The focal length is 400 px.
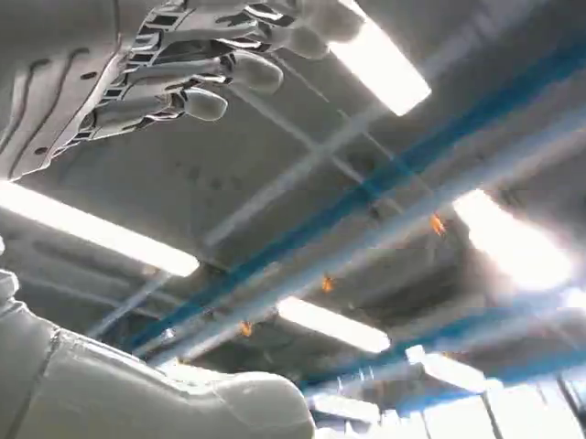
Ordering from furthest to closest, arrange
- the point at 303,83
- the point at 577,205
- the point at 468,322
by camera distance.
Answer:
1. the point at 468,322
2. the point at 577,205
3. the point at 303,83

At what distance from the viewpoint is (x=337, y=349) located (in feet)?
12.115

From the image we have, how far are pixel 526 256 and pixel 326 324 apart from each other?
140.6 centimetres

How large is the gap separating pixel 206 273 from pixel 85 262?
87.1cm

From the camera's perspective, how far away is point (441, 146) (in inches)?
83.43

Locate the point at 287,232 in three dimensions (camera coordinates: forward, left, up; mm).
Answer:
(2655, 37, -90)

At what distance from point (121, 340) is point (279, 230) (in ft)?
7.021

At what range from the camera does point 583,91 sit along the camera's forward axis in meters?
1.998

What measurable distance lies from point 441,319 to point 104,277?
269.9 centimetres

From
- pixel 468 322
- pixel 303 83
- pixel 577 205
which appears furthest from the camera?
pixel 468 322

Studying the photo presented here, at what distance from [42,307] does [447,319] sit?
131.72 inches

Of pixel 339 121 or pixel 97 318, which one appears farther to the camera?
pixel 97 318

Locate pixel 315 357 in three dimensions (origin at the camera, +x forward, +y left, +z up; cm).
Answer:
(377.2, -21.2, -132.5)

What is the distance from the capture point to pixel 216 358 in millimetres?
3681

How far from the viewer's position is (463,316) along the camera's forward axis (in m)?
3.220

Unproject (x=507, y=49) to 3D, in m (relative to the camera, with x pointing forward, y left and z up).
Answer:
(1.877, -1.003, 0.796)

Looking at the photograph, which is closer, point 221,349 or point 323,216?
point 323,216

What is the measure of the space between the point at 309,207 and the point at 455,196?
852mm

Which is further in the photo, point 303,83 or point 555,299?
point 555,299

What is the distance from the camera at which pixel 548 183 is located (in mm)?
2353

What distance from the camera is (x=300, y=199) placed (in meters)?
2.455

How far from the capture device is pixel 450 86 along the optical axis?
1993 millimetres

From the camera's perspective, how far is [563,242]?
2.715 metres
